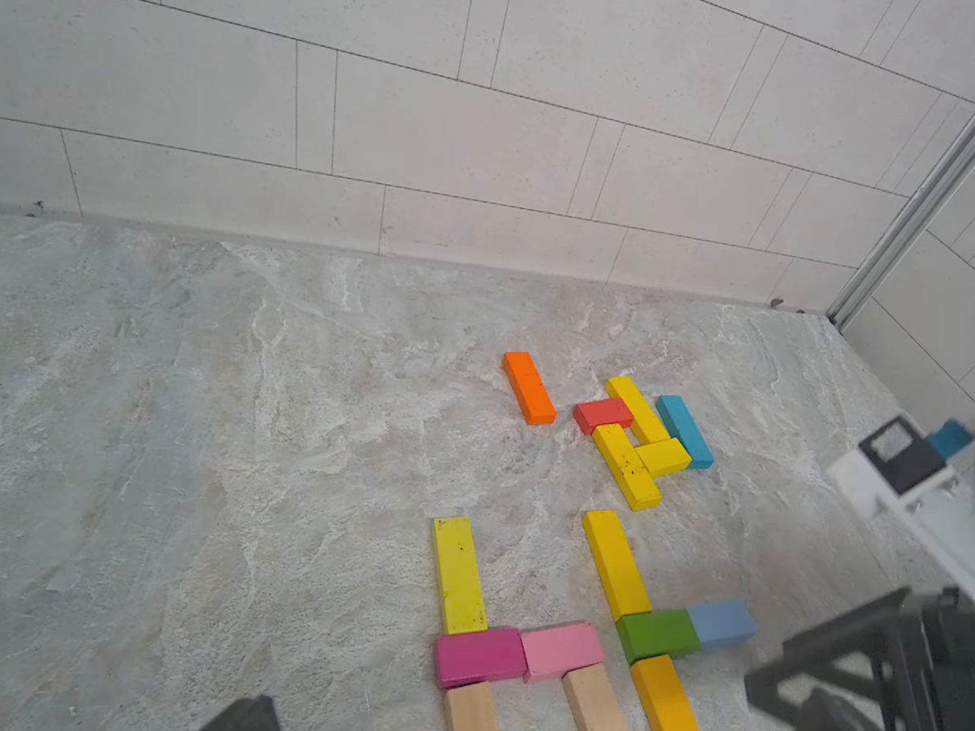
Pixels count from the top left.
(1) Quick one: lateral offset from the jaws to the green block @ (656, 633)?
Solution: 88 millimeters right
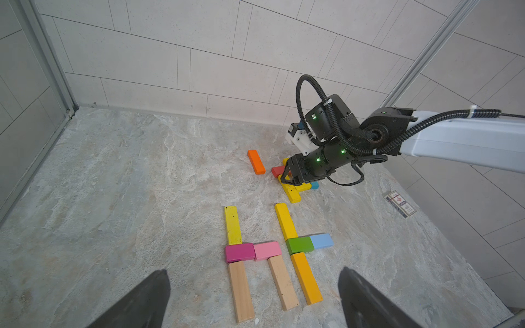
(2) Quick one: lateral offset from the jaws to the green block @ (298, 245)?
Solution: 98 millimeters right
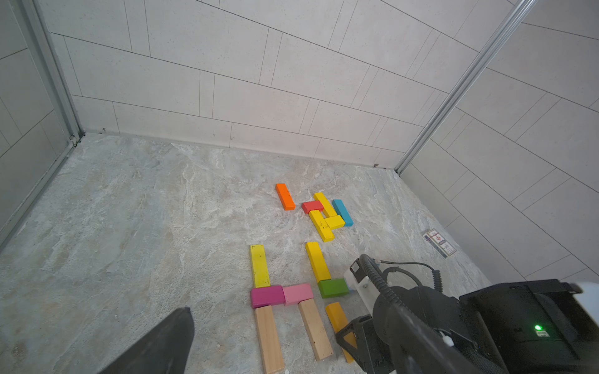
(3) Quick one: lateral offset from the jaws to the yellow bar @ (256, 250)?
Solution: 70 millimeters left
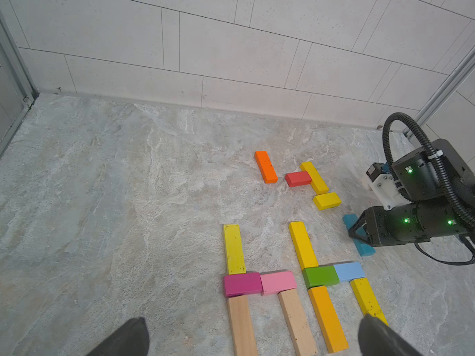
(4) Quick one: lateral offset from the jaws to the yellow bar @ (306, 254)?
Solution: 94 millimeters right
